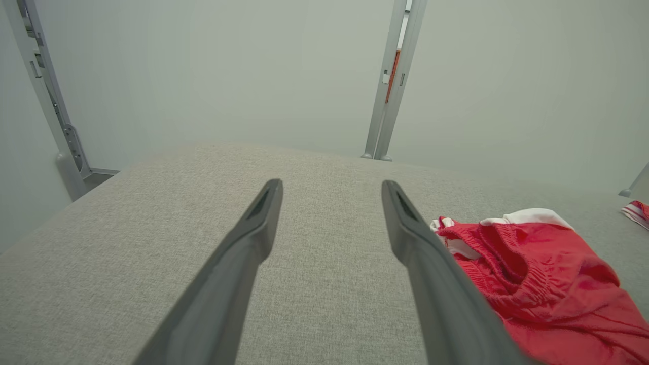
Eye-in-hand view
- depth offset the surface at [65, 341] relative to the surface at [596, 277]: -0.041 m
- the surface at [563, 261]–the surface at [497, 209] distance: 0.185 m
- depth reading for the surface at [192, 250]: 0.247 m
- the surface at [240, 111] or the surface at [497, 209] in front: the surface at [497, 209]
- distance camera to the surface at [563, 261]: 0.191 m
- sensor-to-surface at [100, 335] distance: 0.175 m
